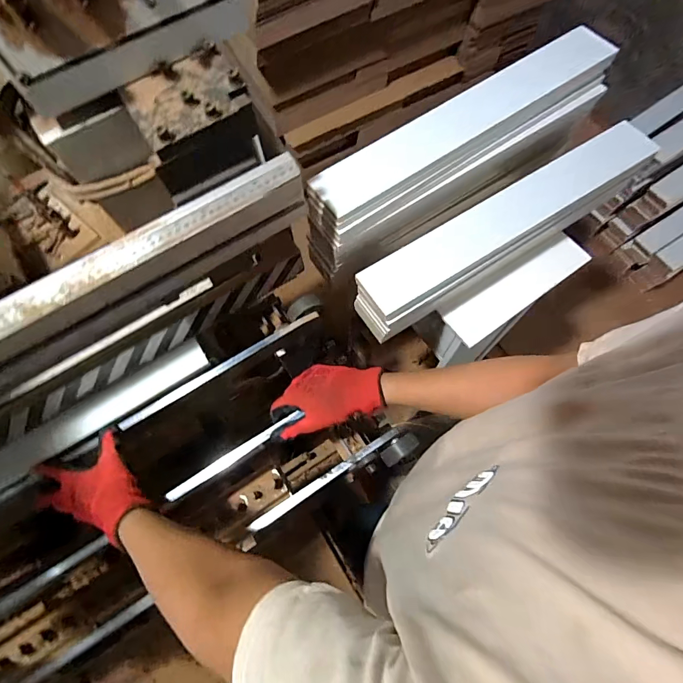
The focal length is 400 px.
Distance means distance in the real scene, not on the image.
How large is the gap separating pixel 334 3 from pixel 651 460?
140.8 centimetres

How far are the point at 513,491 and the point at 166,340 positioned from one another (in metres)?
0.511

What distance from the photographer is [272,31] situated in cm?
111.7

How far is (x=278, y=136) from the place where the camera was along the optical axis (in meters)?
1.490

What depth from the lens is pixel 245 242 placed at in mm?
488

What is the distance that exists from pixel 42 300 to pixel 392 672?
1.436 ft

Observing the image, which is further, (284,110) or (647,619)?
(284,110)

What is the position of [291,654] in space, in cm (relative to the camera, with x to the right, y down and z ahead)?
(-2.7, 16.7, 21.1)

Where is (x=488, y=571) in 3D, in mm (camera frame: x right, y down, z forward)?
(66, 104, 179)

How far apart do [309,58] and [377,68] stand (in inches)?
12.16

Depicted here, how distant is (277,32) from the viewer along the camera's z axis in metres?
1.125

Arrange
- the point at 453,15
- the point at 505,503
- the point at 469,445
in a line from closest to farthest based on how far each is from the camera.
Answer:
1. the point at 505,503
2. the point at 469,445
3. the point at 453,15

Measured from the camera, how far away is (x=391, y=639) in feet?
0.620

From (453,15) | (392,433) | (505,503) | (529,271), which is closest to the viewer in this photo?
(505,503)

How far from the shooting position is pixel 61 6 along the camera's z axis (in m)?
0.334

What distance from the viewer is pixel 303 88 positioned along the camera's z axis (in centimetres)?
137.0

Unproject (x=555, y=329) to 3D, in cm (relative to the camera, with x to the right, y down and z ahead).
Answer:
(81.1, -4.4, 149.9)

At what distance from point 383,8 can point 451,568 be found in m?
1.536

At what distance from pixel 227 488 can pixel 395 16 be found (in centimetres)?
147.7

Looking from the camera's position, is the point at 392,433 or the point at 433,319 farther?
the point at 433,319

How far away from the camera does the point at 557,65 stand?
0.627 m

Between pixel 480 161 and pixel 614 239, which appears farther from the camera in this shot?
pixel 614 239

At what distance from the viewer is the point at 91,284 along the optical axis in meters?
0.403
